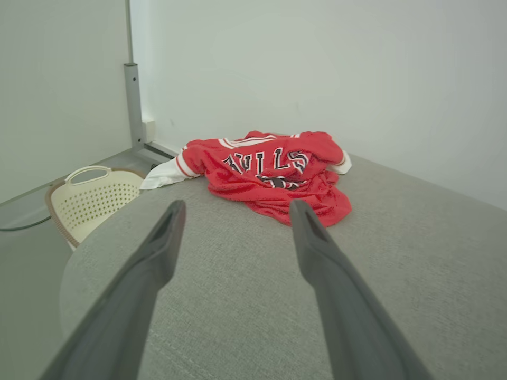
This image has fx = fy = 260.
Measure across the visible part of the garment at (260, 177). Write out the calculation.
True size ≈ 28.9 cm
Edge pixels: (147, 176), (337, 179)
Size in pixels = √((337 − 147)² + (179 − 176)²) = 190 px
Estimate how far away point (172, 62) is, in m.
0.854
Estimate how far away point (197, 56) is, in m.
0.799
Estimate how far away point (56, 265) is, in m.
0.644
